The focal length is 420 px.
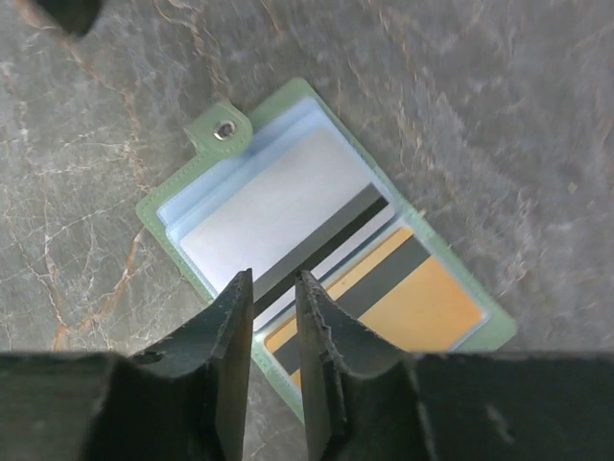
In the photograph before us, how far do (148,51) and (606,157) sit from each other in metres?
0.232

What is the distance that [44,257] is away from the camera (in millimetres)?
194

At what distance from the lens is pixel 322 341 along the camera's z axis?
8.4 centimetres

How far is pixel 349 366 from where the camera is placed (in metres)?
0.068

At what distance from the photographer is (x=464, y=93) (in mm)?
210

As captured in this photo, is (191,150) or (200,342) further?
(191,150)

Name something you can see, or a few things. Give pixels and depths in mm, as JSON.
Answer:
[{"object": "sage-green card holder", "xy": [167, 192], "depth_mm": 195}, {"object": "silvery-white card", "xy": [276, 212], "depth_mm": 190}]

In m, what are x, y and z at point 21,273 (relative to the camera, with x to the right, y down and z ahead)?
(-0.140, 0.021, 0.193)

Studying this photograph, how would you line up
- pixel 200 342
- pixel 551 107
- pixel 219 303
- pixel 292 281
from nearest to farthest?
pixel 200 342
pixel 219 303
pixel 292 281
pixel 551 107

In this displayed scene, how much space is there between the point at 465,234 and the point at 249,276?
0.117 metres

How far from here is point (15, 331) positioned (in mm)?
191

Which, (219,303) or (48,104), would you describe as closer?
(219,303)

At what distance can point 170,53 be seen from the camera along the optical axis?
20.4cm

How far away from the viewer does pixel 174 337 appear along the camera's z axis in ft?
0.282

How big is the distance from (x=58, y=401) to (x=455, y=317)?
0.608 feet

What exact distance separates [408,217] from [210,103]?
111 mm

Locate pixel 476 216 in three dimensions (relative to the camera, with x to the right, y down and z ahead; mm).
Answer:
(81, -7, 206)

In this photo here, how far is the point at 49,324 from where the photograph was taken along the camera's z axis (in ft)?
0.631
